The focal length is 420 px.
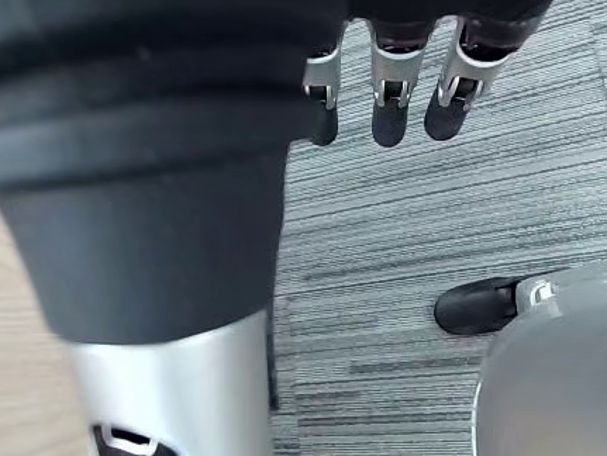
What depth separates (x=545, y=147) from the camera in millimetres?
574

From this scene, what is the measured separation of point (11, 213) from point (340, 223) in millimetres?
622

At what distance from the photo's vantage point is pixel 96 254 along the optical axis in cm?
5.1

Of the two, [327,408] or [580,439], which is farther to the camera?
[327,408]

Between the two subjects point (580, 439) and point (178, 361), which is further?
point (580, 439)

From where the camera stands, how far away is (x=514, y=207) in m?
0.575

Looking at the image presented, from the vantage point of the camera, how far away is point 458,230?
597 millimetres

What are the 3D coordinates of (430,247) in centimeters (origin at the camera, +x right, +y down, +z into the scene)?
(18.5, 2.8, 60.8)

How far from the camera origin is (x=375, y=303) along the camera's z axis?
623 millimetres

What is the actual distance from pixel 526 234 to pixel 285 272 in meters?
0.360

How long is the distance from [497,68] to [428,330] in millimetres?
504

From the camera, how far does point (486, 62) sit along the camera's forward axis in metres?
0.131

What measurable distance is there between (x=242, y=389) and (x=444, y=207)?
593 millimetres

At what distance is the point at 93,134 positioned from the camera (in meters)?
0.047

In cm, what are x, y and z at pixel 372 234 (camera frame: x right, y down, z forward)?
(10.6, 1.0, 64.4)

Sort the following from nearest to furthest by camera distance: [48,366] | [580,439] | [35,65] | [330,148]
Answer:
[35,65] < [580,439] < [48,366] < [330,148]

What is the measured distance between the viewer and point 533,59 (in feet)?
1.974

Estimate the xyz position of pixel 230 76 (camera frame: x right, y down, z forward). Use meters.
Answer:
(-0.008, -0.017, 0.049)

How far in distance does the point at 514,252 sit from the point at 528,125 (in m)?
0.182

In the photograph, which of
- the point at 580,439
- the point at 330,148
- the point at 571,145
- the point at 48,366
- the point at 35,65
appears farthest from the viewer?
the point at 330,148

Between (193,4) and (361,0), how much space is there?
0.037m

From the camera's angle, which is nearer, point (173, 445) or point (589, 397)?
point (173, 445)

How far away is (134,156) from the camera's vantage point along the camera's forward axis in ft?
0.155
